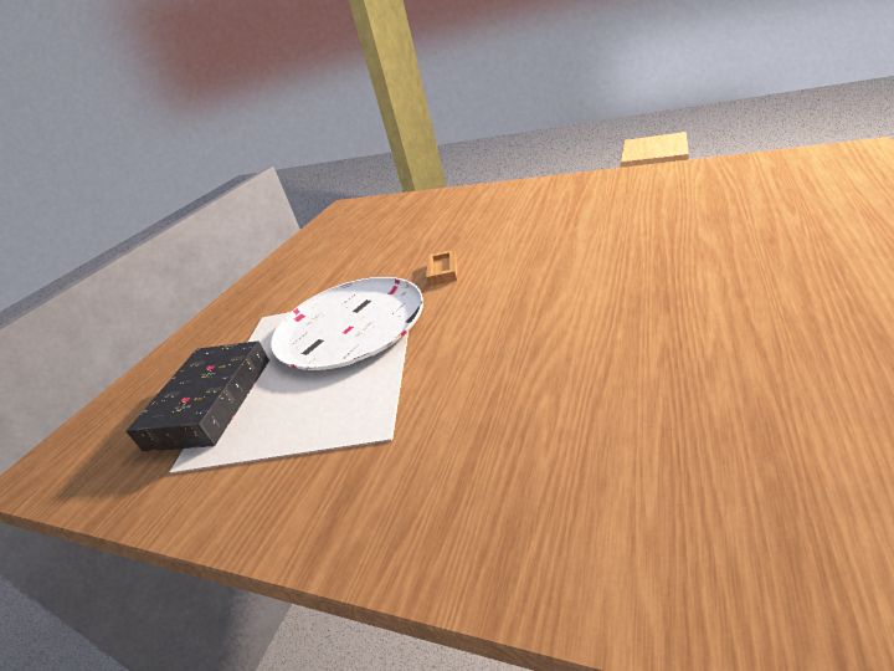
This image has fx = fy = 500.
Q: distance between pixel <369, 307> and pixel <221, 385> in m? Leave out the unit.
0.24
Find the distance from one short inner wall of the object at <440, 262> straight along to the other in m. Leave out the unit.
0.06
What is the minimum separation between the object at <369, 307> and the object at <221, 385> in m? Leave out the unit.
0.01
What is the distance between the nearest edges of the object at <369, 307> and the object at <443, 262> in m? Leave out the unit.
0.03
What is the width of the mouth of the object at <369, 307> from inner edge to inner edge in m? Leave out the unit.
0.22
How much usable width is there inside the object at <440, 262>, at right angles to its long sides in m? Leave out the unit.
0.03
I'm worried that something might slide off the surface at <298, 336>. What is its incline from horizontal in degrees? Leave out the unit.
1
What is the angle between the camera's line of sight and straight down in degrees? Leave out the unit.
56
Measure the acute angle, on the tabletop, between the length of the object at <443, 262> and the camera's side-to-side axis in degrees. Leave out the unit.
90
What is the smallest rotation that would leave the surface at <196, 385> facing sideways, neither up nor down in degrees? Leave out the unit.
90
